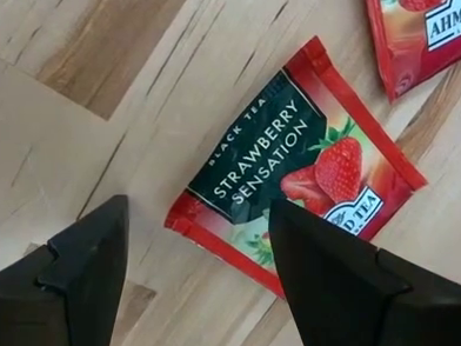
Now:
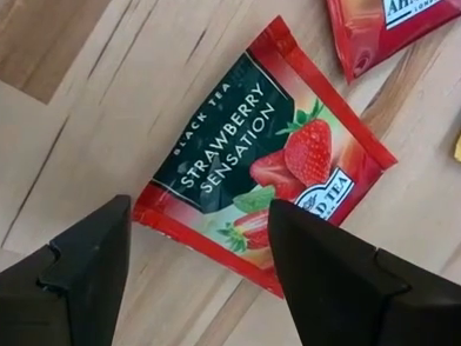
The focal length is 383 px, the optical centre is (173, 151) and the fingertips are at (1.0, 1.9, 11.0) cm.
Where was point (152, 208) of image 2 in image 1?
[185, 216]
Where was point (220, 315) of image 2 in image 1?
[257, 328]
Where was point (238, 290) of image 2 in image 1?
[275, 303]
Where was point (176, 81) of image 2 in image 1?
[226, 100]
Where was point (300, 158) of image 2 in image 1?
[330, 174]
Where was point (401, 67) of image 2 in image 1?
[442, 87]
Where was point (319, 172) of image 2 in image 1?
[348, 189]
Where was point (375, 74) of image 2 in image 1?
[416, 94]
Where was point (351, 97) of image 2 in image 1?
[391, 115]
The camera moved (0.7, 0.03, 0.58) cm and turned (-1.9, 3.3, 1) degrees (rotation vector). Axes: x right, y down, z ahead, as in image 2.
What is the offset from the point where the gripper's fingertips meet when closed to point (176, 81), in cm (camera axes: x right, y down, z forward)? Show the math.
Match in image 1: (226, 100)
Lens distortion: small
Without the rotation = (226, 100) rotated by (1.9, -3.3, -1) degrees = (203, 87)
Shift in x = 203 - 176 = 27 px
Pixels from centre = 203 - 173 = 30 px
Depth = (focal length * move right - pixels from centre * move ahead) / shift = (383 * 0.7 - 30 * 0.58) / 27 = (268.1 - 17.4) / 27 = 250.7 / 27 = 9.3 cm
Right of the camera = (x - centre x) * depth / focal length = (176 - 173) * 9.3 / 383 = 0.1 cm
Down from the camera = (y - centre y) * depth / focal length = (81 - 151) * 9.3 / 383 = -1.7 cm
From the fingertips = (right, down, depth) - fingertips = (0.1, -1.7, 9.3) - (1.0, 1.9, 11.0) = (-0.9, -3.6, -1.7) cm
Is that point where the fingertips would close? no
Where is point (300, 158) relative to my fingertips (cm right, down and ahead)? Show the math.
Match in image 1: (330, 174)
Lens distortion: too large to triangulate
Depth by eye: about 11.4 cm
Right of the camera = (x - centre x) * depth / focal length = (300 - 173) * 11.4 / 383 = 3.8 cm
Down from the camera = (y - centre y) * depth / focal length = (158 - 151) * 11.4 / 383 = 0.2 cm
From the fingertips = (right, down, depth) - fingertips = (3.8, 0.2, 11.4) - (1.0, 1.9, 11.0) = (2.8, -1.7, 0.4) cm
Is that point where the fingertips would close? maybe
